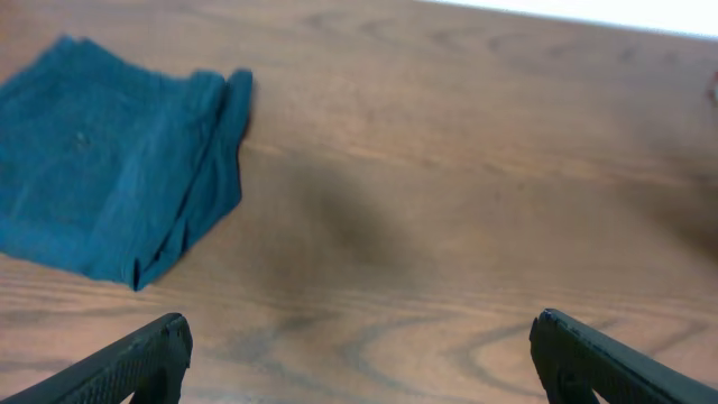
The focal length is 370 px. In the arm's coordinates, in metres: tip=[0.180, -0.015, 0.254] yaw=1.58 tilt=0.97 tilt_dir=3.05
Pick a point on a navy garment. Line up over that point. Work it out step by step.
Navy garment: at (120, 134)
Where the gripper would land: (314, 383)
Gap right in the picture ≈ -0.227 m
Gap up in the picture ≈ 0.236 m
Picture right, in the arm's axes = (cos(yaw), sin(yaw)) = (cos(1.58), sin(1.58)) = (-0.009, 1.000)
Picture up, in the arm's axes = (-sin(yaw), cos(yaw)) = (-1.000, -0.009)
Move = gap right × picture right + gap up × picture up = -0.227 × (-0.009, 1.000) + 0.236 × (-1.000, -0.009) = (-0.234, -0.229) m
New position = tip + move = (0.180, -0.015) + (-0.234, -0.229) = (-0.054, -0.244) m
Length of the move = √((-0.234)² + (-0.229)²) = 0.327 m
Lined up to begin with (within 0.02 m)? 0.327 ≥ 0.02, so no
